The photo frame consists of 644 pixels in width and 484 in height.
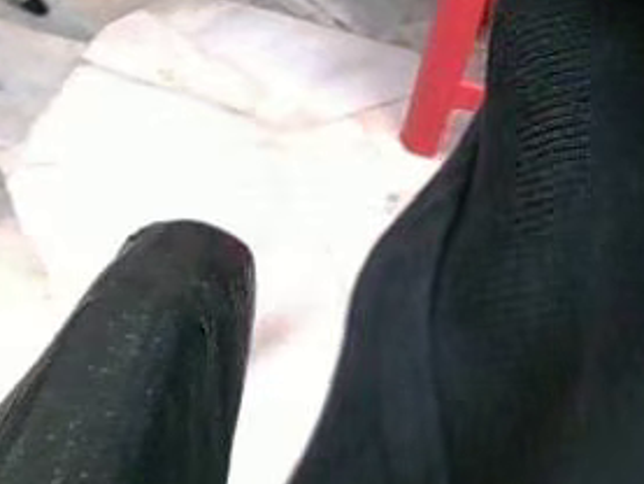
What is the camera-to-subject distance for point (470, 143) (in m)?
0.140

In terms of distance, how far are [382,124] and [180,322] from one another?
122.0cm

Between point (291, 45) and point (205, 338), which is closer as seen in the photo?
point (205, 338)

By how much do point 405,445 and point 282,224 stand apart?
1032 millimetres

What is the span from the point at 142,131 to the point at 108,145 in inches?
1.93

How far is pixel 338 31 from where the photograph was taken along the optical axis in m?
1.410

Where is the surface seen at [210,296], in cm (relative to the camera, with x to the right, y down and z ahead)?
(-0.9, 0.5, 8.2)

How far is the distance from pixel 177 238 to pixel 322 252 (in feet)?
3.409

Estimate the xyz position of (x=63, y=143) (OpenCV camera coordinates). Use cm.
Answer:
(-32.4, -12.6, 122.1)

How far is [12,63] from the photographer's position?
132.0 centimetres

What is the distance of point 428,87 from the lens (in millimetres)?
1200

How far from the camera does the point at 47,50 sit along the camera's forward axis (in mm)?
1344

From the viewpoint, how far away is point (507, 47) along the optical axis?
0.127 m

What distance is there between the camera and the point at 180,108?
1.277m

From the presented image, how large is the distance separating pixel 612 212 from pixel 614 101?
0.014 metres

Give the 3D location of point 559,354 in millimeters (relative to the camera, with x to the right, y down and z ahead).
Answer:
(31, 15, 120)

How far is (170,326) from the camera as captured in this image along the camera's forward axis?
7.5 cm

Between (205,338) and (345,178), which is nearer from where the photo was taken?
(205,338)

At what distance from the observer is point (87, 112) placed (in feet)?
4.146

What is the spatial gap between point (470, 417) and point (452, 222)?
0.095 ft
